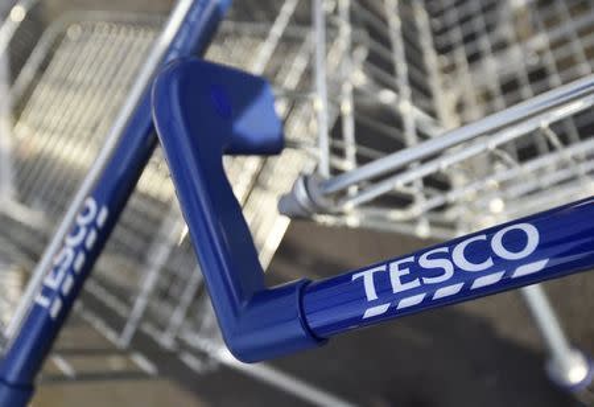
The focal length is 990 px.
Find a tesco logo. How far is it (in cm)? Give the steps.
Location: (452, 259)
Endpoints: (353, 280), (539, 235)
Size in the image = √((539 - 353)² + (280 - 235)²) = 191 px
Real size ≈ 7.8 cm
Depth = focal length · real size / size in the image = 990 · 7.8 / 191 = 40.4 cm
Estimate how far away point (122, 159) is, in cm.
62.2
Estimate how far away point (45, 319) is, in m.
0.623
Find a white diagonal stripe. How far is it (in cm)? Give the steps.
Location: (529, 268)
Endpoints: (512, 275), (548, 260)
Size in the image = √((548 - 512)² + (275 - 260)²) = 39 px
Real size ≈ 1.5 cm
Depth = focal length · real size / size in the image = 990 · 1.5 / 39 = 38.1 cm
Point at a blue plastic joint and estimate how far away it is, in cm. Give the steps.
Location: (211, 202)
Endpoints: (193, 60), (264, 358)
Size in the image = √((264 - 193)² + (358 - 60)²) = 306 px
Real size ≈ 14.8 cm
Depth = focal length · real size / size in the image = 990 · 14.8 / 306 = 47.9 cm
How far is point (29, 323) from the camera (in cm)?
62.6
